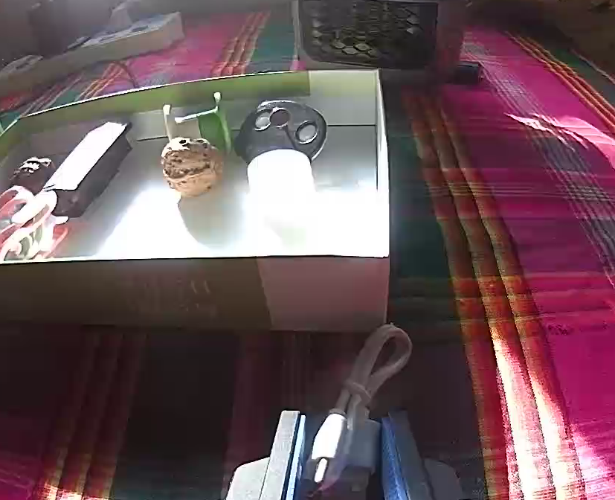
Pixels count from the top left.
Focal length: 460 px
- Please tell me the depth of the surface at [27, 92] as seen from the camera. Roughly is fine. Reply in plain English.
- Estimated at 0.43 m.
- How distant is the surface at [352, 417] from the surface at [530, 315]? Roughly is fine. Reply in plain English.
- Roughly 0.08 m in a straight line.
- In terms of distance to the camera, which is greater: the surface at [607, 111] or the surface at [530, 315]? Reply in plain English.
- It would be the surface at [607, 111].
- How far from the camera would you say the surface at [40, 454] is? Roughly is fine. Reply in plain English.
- 0.12 m or so.
